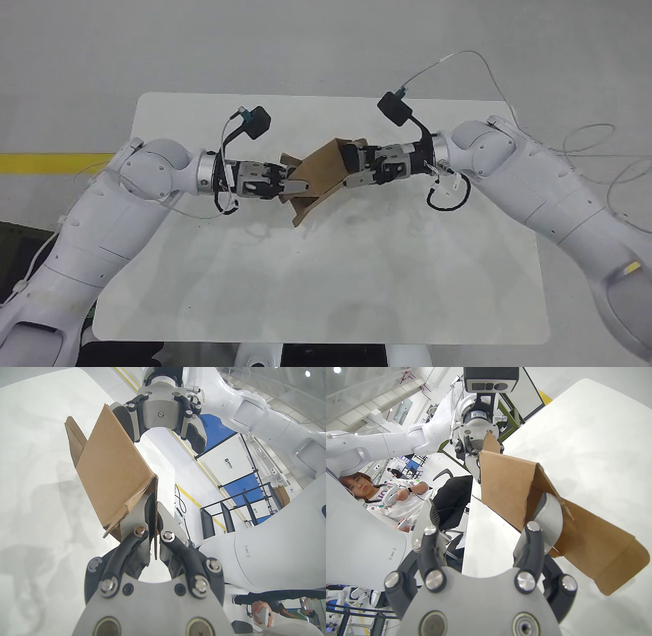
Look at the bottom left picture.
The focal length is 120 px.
- Tell me the distance from the camera to the point at (77,402). Measure in cm. Just the number.
= 33.8
- How far back from the lens is the point at (53,390)? Measure in cm. Just the number.
= 29.1
- Are the camera and the point at (25,537) separated by more than 10 centimetres?
= yes
